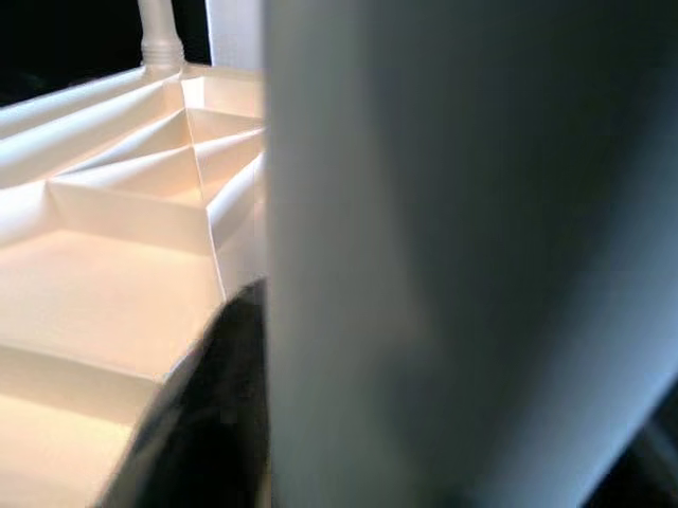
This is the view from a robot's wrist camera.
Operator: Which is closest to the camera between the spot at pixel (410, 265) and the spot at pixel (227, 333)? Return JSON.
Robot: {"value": "spot at pixel (410, 265)"}
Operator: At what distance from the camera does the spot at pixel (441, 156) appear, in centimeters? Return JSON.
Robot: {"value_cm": 4}
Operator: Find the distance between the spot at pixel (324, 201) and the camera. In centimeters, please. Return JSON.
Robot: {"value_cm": 5}
